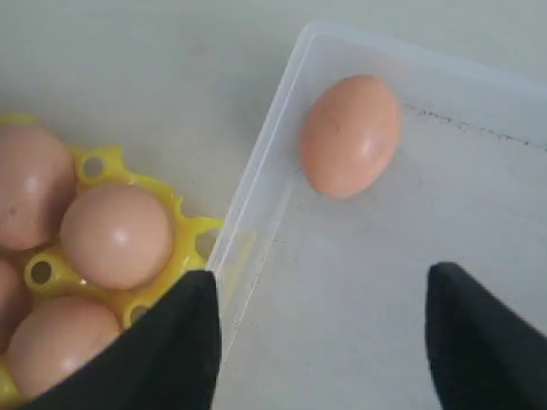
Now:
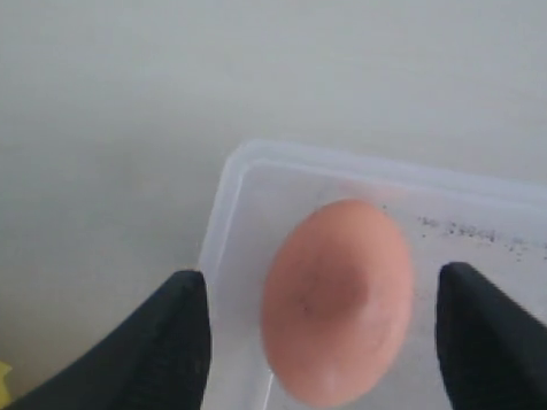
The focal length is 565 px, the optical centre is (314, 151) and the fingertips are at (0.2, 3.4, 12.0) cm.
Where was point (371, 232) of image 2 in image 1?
[380, 94]
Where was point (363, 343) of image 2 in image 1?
[365, 156]
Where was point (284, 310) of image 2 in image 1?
[318, 130]
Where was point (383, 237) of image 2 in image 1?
[388, 95]
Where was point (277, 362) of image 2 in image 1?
[307, 163]
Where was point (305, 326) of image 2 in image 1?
[331, 140]
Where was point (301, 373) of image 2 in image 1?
[322, 169]
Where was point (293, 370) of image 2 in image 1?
[317, 167]
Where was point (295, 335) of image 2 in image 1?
[324, 146]
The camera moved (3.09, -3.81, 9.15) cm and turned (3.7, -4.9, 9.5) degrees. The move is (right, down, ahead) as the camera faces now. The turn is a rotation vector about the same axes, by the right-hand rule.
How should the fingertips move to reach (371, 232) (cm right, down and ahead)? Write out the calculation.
Match in image 1: (380, 94)
Lens distortion: small
Without the rotation = (380, 94) rotated by (-3.7, 4.9, -9.5) degrees = (421, 116)
Parallax in y = 116 - 232 = -116 px
Pixels from centre = 116 - 151 = -35 px
Depth = (focal length * move down - pixels from centre * move ahead) / parallax = (565 * (-3.81) - (-35) * 9.15) / (-116) = (-2152.65 - (-320.25)) / (-116) = -1832.4 / (-116) = 15.8 cm
Right of the camera = (x - centre x) * depth / focal length = (371 - 314) * 15.8 / 565 = 1.6 cm
Down from the camera = (y - centre y) * depth / focal length = (232 - 151) * 15.8 / 565 = 2.3 cm
From the fingertips = (right, down, depth) - fingertips = (1.6, 2.3, 15.8) - (0.2, 3.4, 12.0) = (1.4, -1.1, 3.8) cm
Would the fingertips close on that exact spot? no
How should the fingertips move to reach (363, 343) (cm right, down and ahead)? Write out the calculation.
Match in image 1: (365, 156)
Lens distortion: small
Without the rotation = (365, 156) rotated by (-3.7, 4.9, -9.5) degrees = (417, 180)
Parallax in y = 180 - 343 = -163 px
Pixels from centre = 180 - 151 = 29 px
Depth = (focal length * move down - pixels from centre * move ahead) / parallax = (565 * (-3.81) - 29 * 9.15) / (-163) = (-2152.65 - 265.35) / (-163) = -2418 / (-163) = 14.8 cm
Right of the camera = (x - centre x) * depth / focal length = (363 - 314) * 14.8 / 565 = 1.3 cm
Down from the camera = (y - centre y) * depth / focal length = (343 - 151) * 14.8 / 565 = 5.0 cm
From the fingertips = (right, down, depth) - fingertips = (1.3, 5.0, 14.8) - (0.2, 3.4, 12.0) = (1.1, 1.6, 2.8) cm
Would the fingertips close on that exact spot? no
